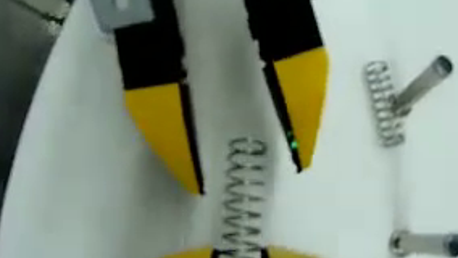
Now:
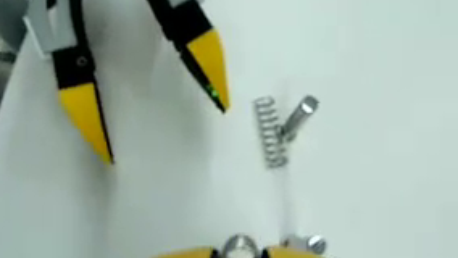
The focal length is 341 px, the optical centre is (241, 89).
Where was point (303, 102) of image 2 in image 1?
[436, 63]
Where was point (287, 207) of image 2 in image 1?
[401, 195]
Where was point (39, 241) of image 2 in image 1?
[83, 232]
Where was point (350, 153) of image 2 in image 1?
out of view
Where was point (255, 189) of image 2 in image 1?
[365, 174]
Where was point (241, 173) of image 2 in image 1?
[348, 153]
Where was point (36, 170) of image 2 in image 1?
[85, 142]
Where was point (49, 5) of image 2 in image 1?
moved
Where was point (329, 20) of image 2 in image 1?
out of view
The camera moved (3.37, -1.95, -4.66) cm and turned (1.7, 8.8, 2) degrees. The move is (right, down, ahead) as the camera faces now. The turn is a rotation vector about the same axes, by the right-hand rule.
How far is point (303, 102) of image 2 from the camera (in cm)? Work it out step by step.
Same point in image 1: (436, 63)
Lens distortion: too large to triangulate
Estimated depth: about 20.6 cm
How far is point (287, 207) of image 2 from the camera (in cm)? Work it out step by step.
Same point in image 1: (401, 195)
Lens distortion: too large to triangulate
Estimated depth: about 23.2 cm
